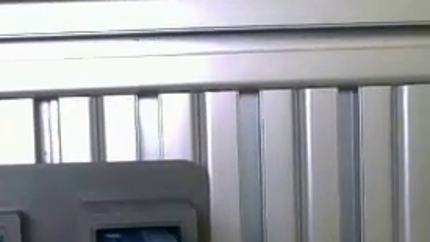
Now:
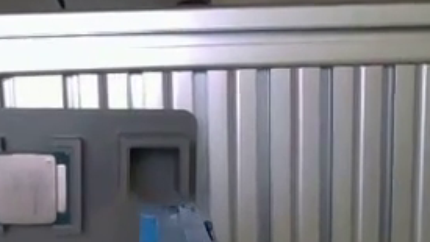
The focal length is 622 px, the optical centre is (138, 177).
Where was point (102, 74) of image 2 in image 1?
[91, 98]
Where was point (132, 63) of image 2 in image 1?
[137, 81]
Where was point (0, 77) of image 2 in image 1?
out of view
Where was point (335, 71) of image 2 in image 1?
out of view
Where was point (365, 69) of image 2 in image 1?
out of view
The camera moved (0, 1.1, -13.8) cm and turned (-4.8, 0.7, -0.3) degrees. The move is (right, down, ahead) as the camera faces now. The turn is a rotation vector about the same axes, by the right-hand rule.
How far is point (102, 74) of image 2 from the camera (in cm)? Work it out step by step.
In image 1: (91, 98)
Lens distortion: small
Without the rotation = (91, 98) rotated by (4.8, -0.7, 0.3) degrees = (83, 44)
Disparity in y = 44 - 74 = -30 px
Pixels from centre = 44 - 177 = -133 px
Depth = (focal length * move down - pixels from centre * move ahead) / disparity = (622 * 1.1 - (-133) * (-13.8)) / (-30) = (684.2 - 1835.4) / (-30) = -1151.2 / (-30) = 38.4 cm
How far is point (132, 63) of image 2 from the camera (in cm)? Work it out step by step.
In image 1: (137, 81)
Lens distortion: small
Without the rotation = (137, 81) rotated by (4.8, -0.7, 0.3) degrees = (130, 27)
Disparity in y = 27 - 63 = -36 px
Pixels from centre = 27 - 177 = -150 px
Depth = (focal length * move down - pixels from centre * move ahead) / disparity = (622 * 1.1 - (-150) * (-13.8)) / (-36) = (684.2 - 2070) / (-36) = -1385.8 / (-36) = 38.5 cm
